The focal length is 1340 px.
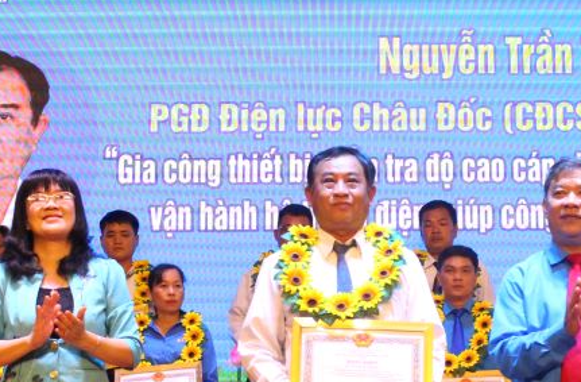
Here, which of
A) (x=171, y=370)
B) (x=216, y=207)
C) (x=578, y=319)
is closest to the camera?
(x=578, y=319)

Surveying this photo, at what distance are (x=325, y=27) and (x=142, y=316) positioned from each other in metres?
1.92

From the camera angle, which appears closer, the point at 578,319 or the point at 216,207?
the point at 578,319

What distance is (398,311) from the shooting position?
12.3 ft

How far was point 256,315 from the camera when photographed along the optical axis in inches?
148

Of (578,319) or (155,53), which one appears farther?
(155,53)

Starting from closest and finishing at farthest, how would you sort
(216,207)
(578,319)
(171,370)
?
(578,319) → (171,370) → (216,207)

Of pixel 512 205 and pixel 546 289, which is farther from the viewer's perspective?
pixel 512 205

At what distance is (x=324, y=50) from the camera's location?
699 cm

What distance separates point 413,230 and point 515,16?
1.25 meters

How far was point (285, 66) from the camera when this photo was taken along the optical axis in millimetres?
6991

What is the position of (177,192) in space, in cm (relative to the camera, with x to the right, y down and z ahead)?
(-57, 1, 687)

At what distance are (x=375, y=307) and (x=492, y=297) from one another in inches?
101

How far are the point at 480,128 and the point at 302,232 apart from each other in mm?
3158

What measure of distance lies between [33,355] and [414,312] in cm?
105

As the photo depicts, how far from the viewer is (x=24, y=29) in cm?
713

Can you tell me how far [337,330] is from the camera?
3636 millimetres

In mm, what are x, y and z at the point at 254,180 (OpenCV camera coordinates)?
(-182, -53, 6855)

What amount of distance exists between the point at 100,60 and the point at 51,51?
0.83 ft

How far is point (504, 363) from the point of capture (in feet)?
12.0

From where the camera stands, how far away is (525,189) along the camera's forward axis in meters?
6.73

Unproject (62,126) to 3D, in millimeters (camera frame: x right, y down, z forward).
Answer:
(-1154, -324, 6999)

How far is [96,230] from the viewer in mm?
6858
